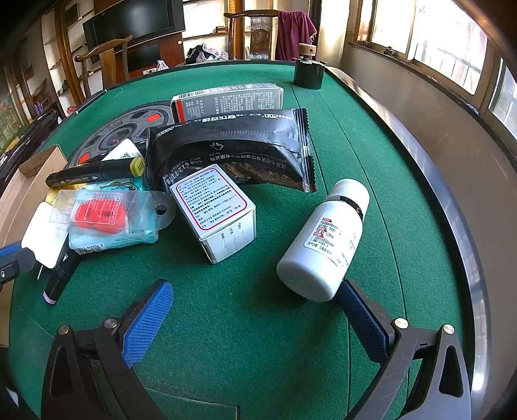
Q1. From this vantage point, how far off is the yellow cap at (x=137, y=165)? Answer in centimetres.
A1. Close to 11.6cm.

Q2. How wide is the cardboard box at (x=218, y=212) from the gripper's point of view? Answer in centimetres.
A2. roughly 3.4cm

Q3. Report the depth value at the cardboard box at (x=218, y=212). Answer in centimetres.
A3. Depth: 10.2cm.

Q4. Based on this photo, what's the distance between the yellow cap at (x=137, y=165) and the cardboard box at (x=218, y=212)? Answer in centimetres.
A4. It's about 7.3cm.

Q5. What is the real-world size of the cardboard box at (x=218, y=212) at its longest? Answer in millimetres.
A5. Approximately 54mm.

